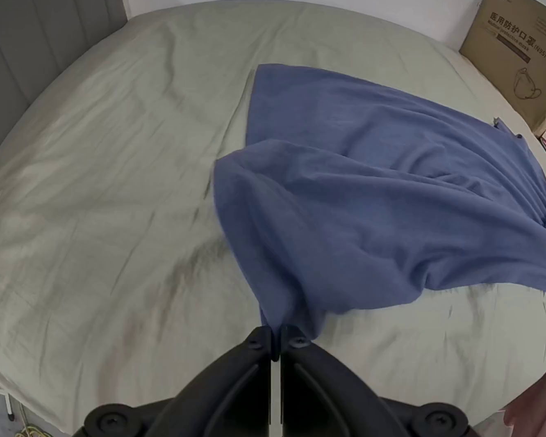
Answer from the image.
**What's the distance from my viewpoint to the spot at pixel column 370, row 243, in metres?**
0.166m.

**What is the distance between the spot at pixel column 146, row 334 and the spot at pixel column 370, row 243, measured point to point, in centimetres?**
17.5cm.

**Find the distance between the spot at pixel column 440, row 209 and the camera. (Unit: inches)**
7.0in.

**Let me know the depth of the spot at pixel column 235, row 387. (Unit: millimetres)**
60mm.

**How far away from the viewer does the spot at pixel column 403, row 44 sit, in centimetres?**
48.0cm.

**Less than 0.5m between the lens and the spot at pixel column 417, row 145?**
Yes.

